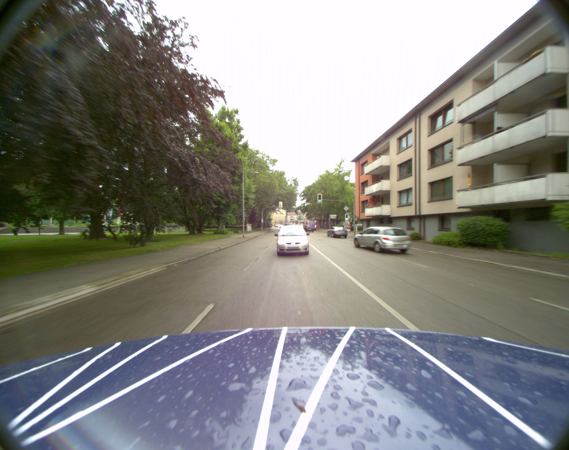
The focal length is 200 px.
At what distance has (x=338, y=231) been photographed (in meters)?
23.8

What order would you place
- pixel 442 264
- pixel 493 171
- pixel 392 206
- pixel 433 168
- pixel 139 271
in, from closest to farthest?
pixel 139 271, pixel 442 264, pixel 493 171, pixel 433 168, pixel 392 206

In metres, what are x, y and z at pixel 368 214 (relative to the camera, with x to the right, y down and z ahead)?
(10.64, -1.62, 25.55)

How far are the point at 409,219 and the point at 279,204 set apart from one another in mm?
32215

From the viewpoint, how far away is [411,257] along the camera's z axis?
34.1ft

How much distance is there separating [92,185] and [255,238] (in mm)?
21163

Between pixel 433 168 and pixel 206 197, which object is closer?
pixel 433 168

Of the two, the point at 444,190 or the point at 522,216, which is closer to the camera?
the point at 522,216

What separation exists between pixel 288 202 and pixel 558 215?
1631 inches

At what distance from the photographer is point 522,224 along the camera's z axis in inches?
421

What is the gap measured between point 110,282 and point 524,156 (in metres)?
19.6

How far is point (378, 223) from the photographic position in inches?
1020

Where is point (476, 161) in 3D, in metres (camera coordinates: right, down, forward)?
(11.34, -3.89, 11.86)

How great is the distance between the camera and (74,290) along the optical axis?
5019 millimetres

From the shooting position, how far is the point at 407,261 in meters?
9.19

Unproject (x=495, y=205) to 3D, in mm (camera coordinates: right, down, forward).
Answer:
(11429, -1150, 10892)

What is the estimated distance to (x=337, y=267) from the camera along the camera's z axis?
770 cm

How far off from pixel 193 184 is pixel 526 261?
1565 cm

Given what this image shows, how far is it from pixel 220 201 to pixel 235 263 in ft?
74.9

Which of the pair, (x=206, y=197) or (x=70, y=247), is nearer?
(x=70, y=247)

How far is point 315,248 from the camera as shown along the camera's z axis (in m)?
13.5

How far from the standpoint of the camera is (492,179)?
12.7 m

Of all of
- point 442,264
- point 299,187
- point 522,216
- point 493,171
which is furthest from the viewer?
point 299,187
